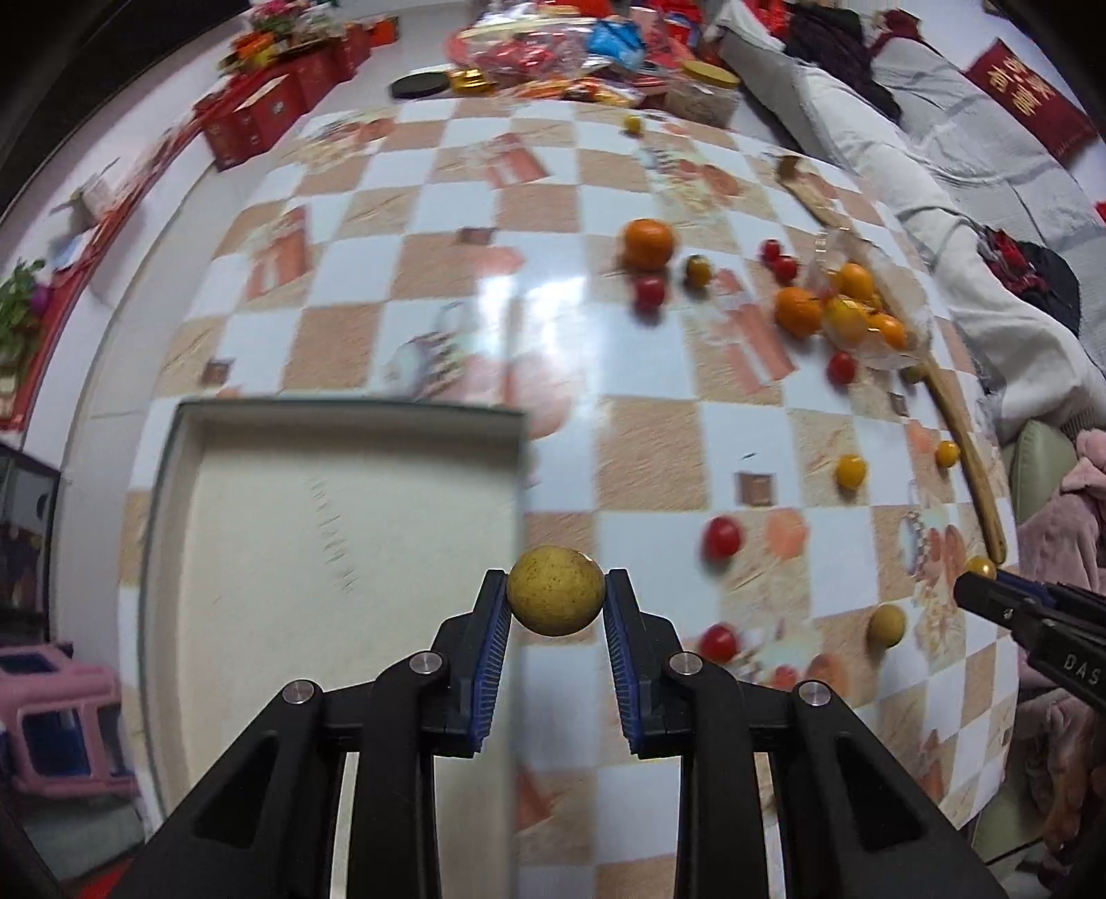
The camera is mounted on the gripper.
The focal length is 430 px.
Q: To touch the yellow fruit at column 554, row 588, would the camera have to travel farther than the red tomato at column 719, row 644 is from it?
(A) no
(B) yes
A: A
Q: Relative to the yellow fruit at column 554, row 588, does the red tomato at column 719, row 644 belong to the foreground or the background of the shot?
(A) the background
(B) the foreground
A: A
